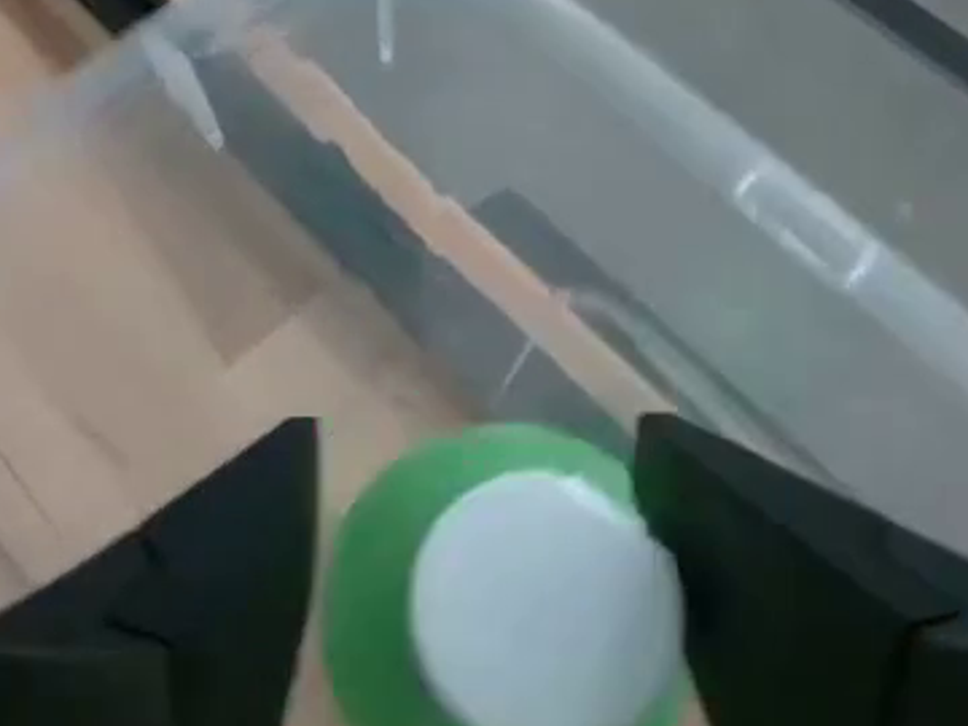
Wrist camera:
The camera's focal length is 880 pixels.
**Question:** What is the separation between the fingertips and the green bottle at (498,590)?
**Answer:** About 2.5 centimeters.

